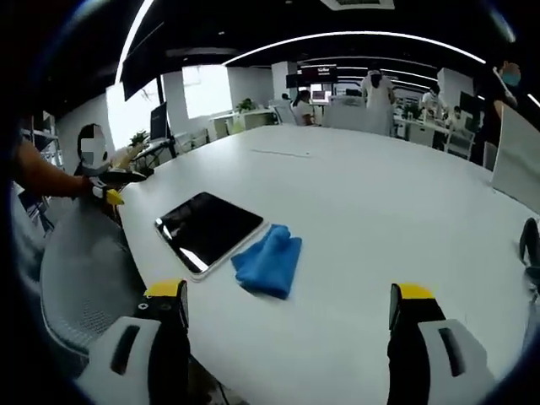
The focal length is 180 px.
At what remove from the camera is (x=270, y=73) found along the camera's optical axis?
491.3cm

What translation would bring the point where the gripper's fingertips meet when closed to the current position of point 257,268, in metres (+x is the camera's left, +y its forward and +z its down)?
(0.038, 0.079, 0.022)

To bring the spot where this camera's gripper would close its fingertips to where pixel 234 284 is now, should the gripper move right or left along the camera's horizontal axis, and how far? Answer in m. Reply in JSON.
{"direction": "left", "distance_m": 0.070}

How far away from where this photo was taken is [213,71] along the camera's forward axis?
142.34 inches

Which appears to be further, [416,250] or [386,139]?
[386,139]

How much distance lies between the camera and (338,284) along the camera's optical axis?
0.197m

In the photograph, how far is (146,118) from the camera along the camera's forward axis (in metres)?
2.845

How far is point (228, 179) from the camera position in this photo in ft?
1.578

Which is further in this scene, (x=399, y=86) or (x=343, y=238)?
(x=399, y=86)

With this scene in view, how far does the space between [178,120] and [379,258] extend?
4750mm

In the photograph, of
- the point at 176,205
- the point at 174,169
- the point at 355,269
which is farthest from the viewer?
the point at 174,169

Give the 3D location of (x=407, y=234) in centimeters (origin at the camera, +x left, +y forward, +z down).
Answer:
(-22.1, 24.8, 4.9)

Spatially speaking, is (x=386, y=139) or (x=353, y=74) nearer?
(x=386, y=139)

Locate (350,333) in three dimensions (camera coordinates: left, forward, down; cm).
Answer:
(-7.6, 14.2, 13.7)

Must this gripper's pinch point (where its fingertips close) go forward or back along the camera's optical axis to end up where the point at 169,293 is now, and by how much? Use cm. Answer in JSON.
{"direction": "back", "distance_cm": 4.6}

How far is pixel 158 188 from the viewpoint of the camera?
0.500 meters

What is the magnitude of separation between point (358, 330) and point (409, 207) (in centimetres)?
28.3

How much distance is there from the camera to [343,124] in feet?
3.661

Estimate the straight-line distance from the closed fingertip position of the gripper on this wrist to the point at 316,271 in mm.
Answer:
103

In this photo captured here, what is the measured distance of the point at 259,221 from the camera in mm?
304

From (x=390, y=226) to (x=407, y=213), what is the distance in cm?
6.9

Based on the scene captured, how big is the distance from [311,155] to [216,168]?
0.327 metres

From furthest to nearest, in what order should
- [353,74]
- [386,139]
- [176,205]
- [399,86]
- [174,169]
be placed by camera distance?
[353,74] → [399,86] → [386,139] → [174,169] → [176,205]

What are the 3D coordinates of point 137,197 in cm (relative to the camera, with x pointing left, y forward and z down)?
(48.7, 46.7, -2.7)

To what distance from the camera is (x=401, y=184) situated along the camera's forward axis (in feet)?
1.254

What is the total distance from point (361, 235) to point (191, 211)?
335 millimetres

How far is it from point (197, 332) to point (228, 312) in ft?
0.154
